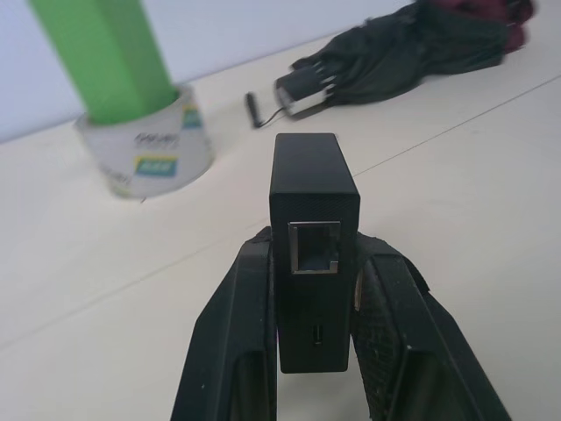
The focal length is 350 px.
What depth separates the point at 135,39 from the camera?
247 millimetres

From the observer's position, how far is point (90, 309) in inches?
7.06

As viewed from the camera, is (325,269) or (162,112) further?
(162,112)

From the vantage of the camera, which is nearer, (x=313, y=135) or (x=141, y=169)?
(x=313, y=135)

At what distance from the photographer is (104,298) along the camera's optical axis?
18.4 cm

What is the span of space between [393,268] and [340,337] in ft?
0.085

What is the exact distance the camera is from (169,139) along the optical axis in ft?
0.845

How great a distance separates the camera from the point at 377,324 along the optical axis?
0.068 m

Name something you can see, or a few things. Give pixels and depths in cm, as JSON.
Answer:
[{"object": "box", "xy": [314, 189], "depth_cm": 7.4}]

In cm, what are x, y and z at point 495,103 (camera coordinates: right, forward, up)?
(18.4, 29.2, 9.3)

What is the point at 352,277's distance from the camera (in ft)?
0.261

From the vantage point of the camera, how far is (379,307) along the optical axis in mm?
67

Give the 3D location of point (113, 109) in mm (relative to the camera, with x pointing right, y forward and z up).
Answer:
(-131, 269, 81)

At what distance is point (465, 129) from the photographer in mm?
264

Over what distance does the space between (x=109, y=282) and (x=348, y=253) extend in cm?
16.4

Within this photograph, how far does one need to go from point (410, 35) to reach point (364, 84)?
0.277 ft

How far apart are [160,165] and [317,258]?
8.32 inches

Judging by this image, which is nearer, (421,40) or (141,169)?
(141,169)
